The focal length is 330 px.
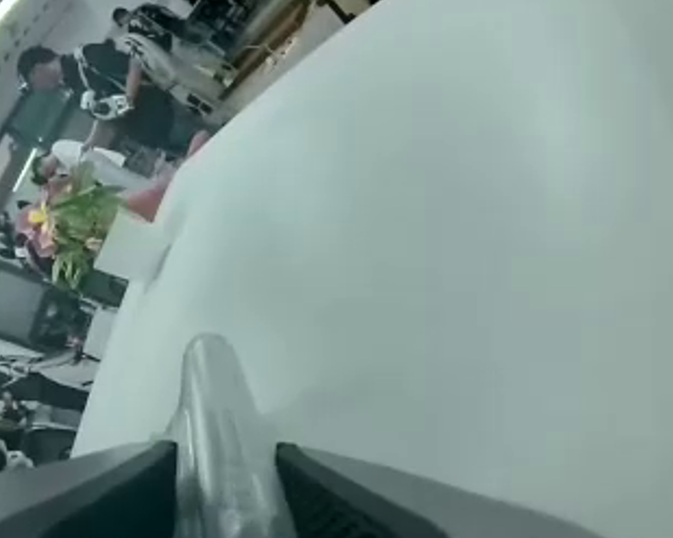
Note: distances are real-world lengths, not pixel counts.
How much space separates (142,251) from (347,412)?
0.293m

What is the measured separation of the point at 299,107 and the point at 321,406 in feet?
0.655

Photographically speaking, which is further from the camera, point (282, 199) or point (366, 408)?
point (282, 199)

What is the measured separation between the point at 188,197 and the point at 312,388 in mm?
315

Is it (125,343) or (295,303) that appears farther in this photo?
(125,343)

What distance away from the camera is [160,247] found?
0.321 metres

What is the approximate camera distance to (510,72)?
0.371ft

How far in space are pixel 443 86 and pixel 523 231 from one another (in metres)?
0.077

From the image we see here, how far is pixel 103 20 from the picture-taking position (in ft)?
10.407

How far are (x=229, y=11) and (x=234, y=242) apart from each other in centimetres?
614.0

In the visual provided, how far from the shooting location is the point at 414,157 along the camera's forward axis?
13.4 cm

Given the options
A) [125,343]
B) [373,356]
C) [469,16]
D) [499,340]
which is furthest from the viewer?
[125,343]

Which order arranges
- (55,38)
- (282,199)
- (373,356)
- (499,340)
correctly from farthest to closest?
(55,38) → (282,199) → (373,356) → (499,340)

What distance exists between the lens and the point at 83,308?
11.222 feet

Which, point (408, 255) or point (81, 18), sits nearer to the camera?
point (408, 255)

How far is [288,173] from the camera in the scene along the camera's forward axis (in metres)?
0.203

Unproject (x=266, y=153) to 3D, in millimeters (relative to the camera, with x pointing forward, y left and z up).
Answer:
(239, 49, 88)

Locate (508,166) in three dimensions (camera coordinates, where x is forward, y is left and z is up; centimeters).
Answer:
(10.5, -5.6, 3.2)

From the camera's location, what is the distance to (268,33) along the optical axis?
134.47 inches

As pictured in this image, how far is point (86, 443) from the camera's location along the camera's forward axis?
1.079 ft

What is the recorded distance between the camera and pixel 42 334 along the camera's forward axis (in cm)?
301.9

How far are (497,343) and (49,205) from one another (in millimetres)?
350

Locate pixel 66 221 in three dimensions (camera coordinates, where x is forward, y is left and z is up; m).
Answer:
(0.239, 0.249, 0.050)
